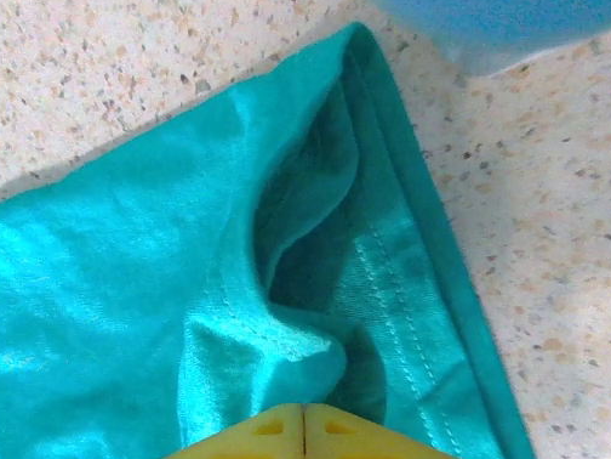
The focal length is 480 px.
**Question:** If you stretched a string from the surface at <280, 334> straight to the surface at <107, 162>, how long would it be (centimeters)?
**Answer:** 8.2 cm

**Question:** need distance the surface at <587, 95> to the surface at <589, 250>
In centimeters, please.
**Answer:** 3.6 cm

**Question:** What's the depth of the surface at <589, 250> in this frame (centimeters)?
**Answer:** 11.4 cm

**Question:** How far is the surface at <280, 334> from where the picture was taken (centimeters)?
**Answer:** 11.6 cm

